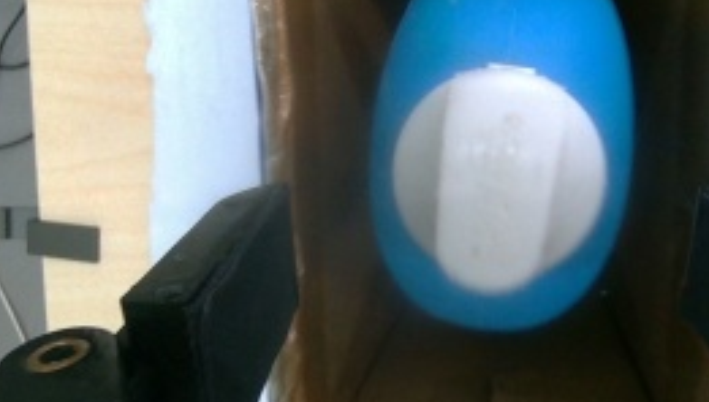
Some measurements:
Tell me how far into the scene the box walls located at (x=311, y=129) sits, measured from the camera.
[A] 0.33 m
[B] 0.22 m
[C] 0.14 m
C
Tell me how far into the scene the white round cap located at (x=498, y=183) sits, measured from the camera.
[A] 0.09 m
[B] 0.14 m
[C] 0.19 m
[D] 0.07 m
A
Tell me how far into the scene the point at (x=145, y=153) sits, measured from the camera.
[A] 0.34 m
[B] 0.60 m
A
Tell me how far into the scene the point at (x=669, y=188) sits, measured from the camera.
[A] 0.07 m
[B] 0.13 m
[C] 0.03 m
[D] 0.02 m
B
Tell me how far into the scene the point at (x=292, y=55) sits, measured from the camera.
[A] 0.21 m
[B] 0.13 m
B
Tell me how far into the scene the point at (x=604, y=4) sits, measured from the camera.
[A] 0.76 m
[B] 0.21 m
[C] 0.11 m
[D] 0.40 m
C
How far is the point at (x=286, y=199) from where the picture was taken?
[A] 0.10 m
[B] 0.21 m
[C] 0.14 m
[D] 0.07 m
A
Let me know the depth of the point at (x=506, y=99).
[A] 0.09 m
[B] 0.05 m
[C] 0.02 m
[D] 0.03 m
A
